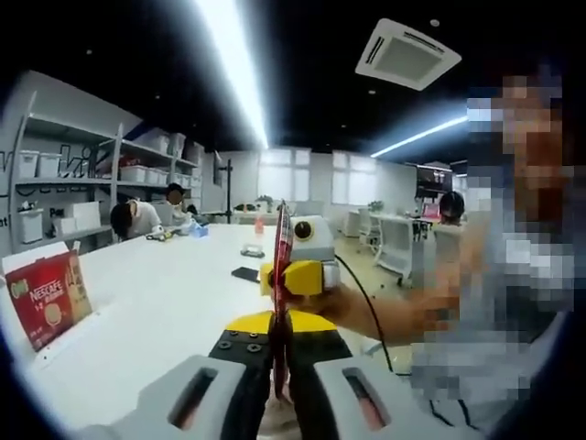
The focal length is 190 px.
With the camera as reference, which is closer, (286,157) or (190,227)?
(190,227)

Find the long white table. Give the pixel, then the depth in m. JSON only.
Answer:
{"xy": [156, 322], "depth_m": 0.318}

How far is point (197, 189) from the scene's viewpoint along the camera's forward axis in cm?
429.5

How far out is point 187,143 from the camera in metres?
3.797

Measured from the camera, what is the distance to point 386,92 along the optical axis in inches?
79.35

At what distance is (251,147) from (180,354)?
5.319 m

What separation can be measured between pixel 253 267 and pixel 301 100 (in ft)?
9.544

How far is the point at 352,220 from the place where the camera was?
4714 mm

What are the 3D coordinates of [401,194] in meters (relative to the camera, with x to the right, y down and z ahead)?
(3.357, -0.764, 4.894)

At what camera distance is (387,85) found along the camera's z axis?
184.8 centimetres

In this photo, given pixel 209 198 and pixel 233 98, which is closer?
pixel 233 98

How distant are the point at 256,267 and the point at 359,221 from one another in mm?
4085

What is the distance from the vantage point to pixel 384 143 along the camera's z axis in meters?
4.139

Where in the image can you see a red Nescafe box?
(47,299)

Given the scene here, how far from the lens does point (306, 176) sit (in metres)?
5.044

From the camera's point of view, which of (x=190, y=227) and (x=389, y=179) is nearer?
(x=190, y=227)

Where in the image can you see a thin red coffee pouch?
(281, 275)

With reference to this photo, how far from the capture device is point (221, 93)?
237.1cm

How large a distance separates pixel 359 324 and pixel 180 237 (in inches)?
48.91

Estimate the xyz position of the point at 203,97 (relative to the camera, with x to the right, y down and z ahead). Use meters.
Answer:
(-1.323, -1.970, 2.426)
